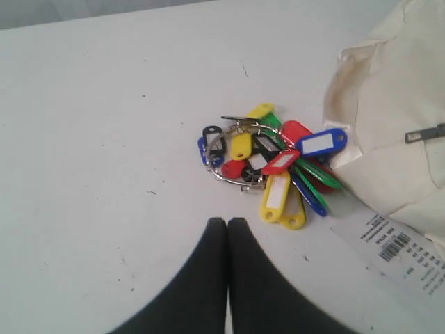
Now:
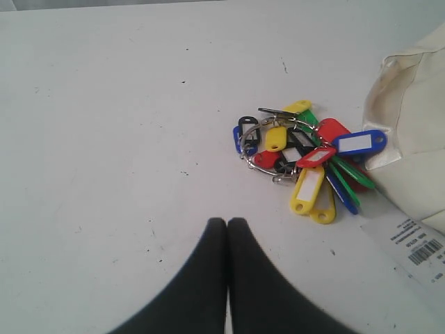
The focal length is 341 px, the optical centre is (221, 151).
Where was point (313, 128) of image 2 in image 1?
[276, 131]
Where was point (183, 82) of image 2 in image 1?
[144, 96]
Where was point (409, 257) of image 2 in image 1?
[380, 254]
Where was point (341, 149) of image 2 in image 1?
[305, 151]
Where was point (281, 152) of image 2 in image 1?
[247, 159]
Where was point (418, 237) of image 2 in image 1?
[386, 233]
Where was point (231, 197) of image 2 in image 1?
[200, 213]
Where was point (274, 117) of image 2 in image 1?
[238, 124]
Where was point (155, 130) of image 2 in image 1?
[117, 150]
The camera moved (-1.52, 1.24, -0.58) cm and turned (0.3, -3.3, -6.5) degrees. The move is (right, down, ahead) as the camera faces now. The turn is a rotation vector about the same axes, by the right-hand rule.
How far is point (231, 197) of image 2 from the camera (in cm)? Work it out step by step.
In image 1: (200, 213)
Lens distortion: small
With the camera's turn undone = (200, 213) rotated by (-0.3, 3.3, 6.5) degrees = (213, 213)
Disparity in x = 213 - 231 = -18 px
Pixels from centre = 213 - 221 = -8 px
Depth = (focal length × move right - pixels from centre × move ahead) / disparity = (341 × (-1.52) - (-8) × (-0.58)) / (-18) = (-518.32 - 4.64) / (-18) = -522.96 / (-18) = 29.1 cm
